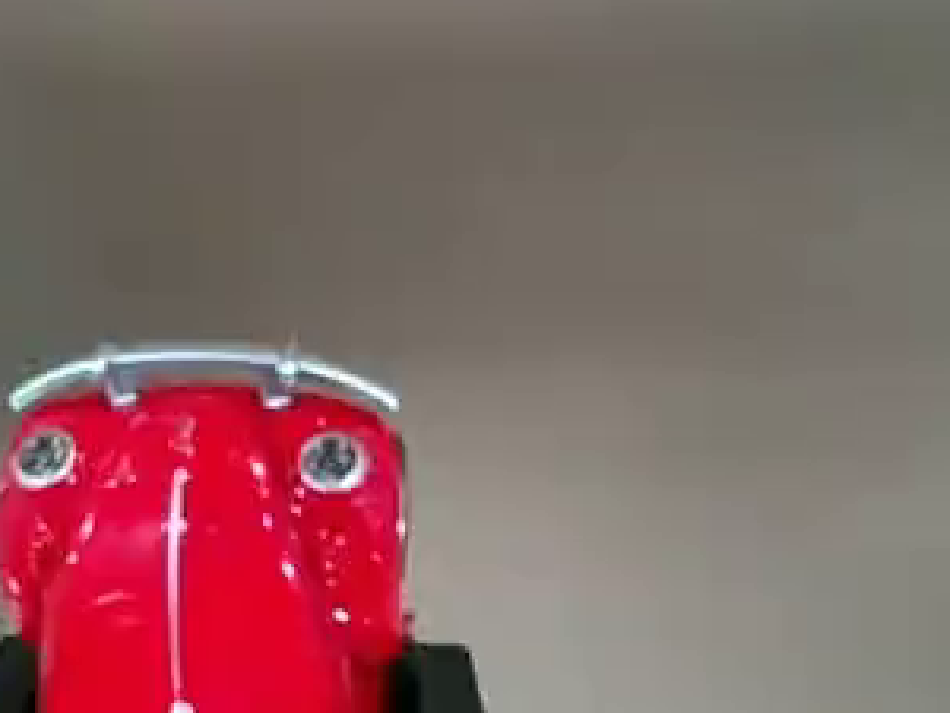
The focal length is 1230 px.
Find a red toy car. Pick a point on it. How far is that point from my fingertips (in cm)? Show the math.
Where the fingertips would meet: pixel (241, 701), depth ≈ 15.6 cm
Red toy car: pixel (197, 499), depth ≈ 13.0 cm
Ahead = object depth - fingertip depth = 13.0 - 15.6 = -2.6 cm
Right of the fingertips ≈ -0.3 cm
Down from the fingertips ≈ -3.0 cm
Distance = √(ahead² + right² + down²) = √((-2.6)² + (-0.3)² + (-3.0)²) = 4.0 cm
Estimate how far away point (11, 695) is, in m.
0.131
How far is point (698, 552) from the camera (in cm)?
49.7
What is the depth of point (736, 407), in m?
0.476
